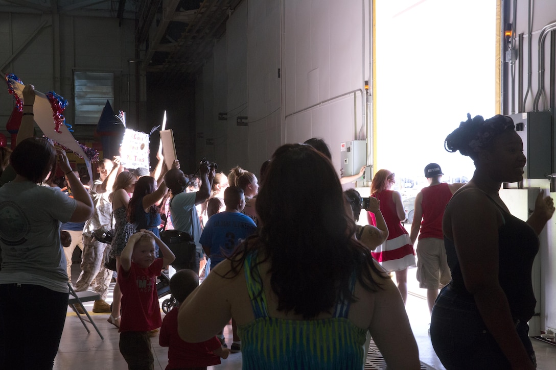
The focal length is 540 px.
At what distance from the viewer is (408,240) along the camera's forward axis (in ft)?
18.5

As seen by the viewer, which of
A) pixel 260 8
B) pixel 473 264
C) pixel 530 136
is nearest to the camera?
pixel 473 264

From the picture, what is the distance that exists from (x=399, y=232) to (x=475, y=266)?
3943 mm

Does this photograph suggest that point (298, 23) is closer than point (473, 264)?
No

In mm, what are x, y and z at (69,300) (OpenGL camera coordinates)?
(-1872, -1036, -4805)

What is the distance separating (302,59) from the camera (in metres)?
10.1

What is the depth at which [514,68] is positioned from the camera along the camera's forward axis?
520 centimetres

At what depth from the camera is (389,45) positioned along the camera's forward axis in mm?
7586

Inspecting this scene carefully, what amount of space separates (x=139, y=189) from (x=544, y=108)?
389cm

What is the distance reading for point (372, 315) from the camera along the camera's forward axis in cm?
131

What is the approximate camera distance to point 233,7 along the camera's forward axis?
1477cm

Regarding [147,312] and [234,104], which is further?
[234,104]

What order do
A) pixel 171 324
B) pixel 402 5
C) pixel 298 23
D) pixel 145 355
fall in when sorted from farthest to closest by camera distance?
pixel 298 23
pixel 402 5
pixel 145 355
pixel 171 324

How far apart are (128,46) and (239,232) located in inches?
706

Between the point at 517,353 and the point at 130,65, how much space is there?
20533mm

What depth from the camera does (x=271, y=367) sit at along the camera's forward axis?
1.27 m

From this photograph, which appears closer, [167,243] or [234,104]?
[167,243]

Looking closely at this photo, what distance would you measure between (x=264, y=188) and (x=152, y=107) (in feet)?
79.5

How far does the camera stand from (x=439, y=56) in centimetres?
655

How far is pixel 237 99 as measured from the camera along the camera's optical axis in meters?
15.1

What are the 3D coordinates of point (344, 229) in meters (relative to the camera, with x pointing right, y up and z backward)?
(0.16, -0.11, -1.32)

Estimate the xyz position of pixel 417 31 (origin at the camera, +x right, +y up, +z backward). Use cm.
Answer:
(185, 203, -710)

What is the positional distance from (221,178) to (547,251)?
419 centimetres
